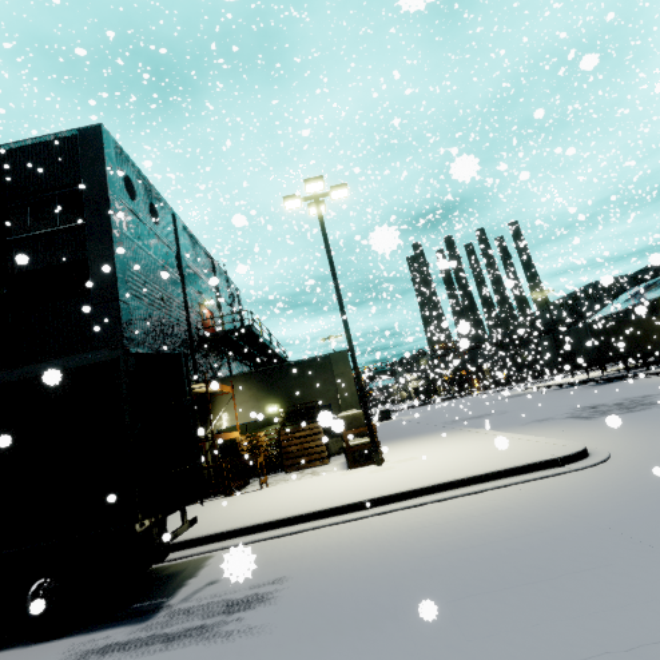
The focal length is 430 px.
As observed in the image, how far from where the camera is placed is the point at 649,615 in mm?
3890

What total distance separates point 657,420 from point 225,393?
57.5 ft

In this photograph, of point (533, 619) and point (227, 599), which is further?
point (227, 599)

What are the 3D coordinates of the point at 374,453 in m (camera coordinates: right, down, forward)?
(1.38, 3.94, 14.08)

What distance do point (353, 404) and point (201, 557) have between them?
549 inches

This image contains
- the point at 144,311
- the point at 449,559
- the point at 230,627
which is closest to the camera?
the point at 230,627

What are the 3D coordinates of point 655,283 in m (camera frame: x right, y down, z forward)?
(31.62, -4.60, 42.70)

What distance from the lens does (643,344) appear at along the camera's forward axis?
32.2 meters

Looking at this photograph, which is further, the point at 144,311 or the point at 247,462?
the point at 247,462

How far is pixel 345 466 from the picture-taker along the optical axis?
55.4 ft

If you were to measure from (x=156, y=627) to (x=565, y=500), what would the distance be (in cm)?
655

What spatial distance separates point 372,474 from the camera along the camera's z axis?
12660 millimetres

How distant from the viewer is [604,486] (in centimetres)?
777

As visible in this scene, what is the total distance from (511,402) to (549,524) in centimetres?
2976

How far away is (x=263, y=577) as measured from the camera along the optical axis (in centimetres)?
687

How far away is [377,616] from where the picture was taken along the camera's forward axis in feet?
16.0

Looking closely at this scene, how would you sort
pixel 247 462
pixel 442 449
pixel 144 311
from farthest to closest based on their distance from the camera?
pixel 247 462 > pixel 144 311 > pixel 442 449

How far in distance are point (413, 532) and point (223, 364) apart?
2379 cm

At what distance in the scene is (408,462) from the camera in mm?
13422

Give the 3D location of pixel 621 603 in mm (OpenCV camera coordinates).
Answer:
(2643, 2476, 4161)

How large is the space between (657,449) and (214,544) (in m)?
9.71

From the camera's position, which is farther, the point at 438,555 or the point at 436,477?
the point at 436,477

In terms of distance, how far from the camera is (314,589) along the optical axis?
236 inches
